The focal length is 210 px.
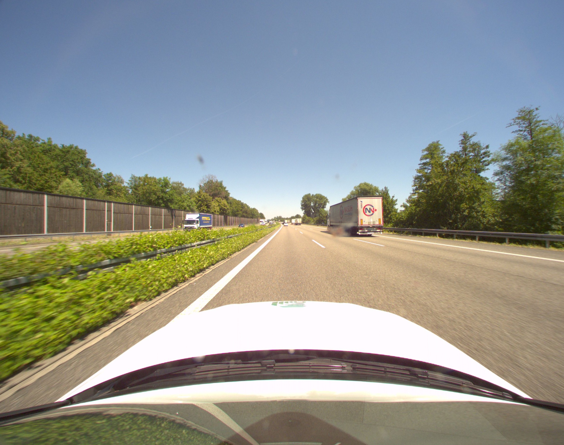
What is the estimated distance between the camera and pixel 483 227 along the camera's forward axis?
18294 mm

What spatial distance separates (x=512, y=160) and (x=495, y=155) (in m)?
1.26

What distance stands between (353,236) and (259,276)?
58.0ft

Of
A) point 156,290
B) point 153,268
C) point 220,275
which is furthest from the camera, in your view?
point 220,275

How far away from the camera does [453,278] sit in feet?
18.0

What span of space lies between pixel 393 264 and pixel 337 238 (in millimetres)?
12026

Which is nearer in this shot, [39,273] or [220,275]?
[39,273]

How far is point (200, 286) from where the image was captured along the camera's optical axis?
5.21 metres

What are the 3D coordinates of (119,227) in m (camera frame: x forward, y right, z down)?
(30.78, -24.27, 0.96)

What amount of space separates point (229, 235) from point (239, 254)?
15.2 feet

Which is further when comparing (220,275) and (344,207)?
(344,207)

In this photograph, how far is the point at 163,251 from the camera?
698 centimetres

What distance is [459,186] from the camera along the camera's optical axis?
65.1ft

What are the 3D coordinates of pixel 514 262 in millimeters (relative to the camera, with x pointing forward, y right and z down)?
(7382, 8005, 1412)

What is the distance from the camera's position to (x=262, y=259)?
29.7ft

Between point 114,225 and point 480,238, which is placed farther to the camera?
point 114,225

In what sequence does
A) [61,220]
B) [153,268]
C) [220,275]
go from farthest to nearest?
[61,220], [220,275], [153,268]

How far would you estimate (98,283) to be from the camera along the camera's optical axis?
11.5 ft

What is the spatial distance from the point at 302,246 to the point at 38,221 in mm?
26310

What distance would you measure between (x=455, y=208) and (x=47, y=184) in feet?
185

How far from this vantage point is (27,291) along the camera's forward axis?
3238 mm

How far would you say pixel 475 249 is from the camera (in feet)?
35.3

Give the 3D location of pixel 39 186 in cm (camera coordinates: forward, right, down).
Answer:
(3021, -3535, -491)
